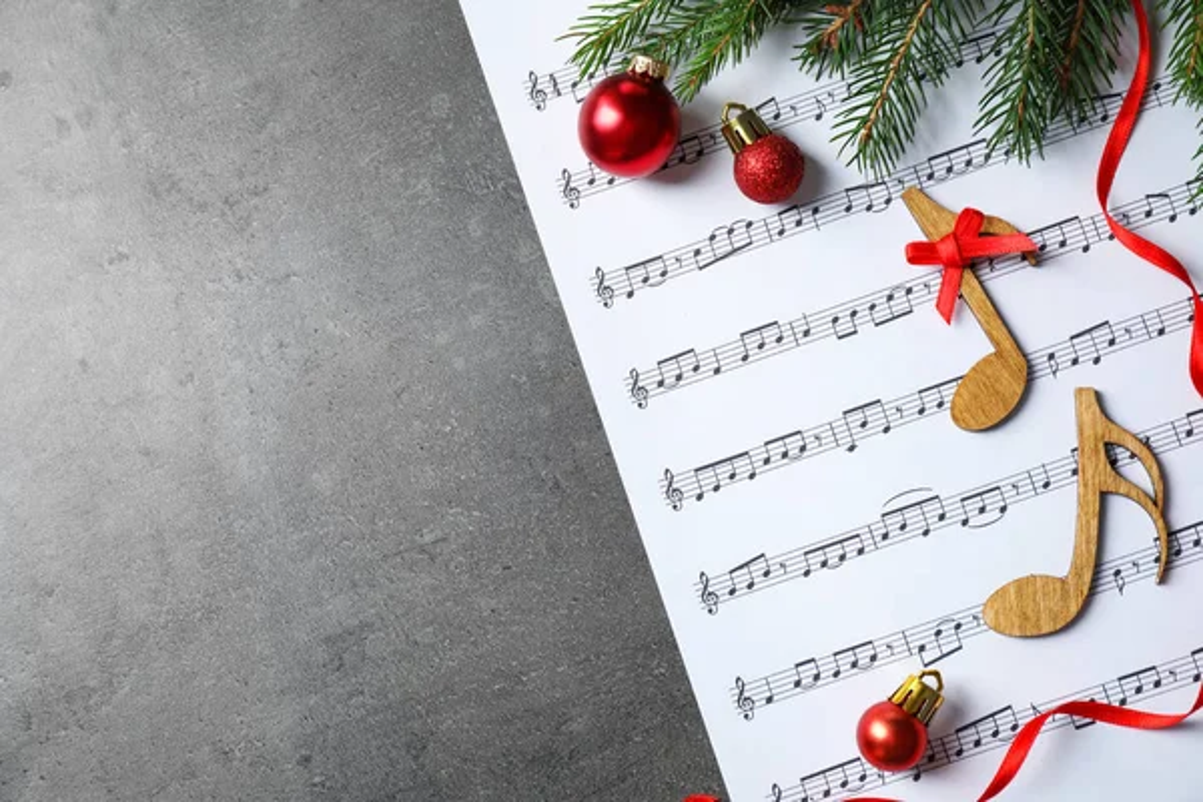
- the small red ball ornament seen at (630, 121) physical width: 1.2 in
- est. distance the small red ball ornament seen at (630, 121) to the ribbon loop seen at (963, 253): 4.2 in
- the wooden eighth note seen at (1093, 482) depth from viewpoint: 20.8 in
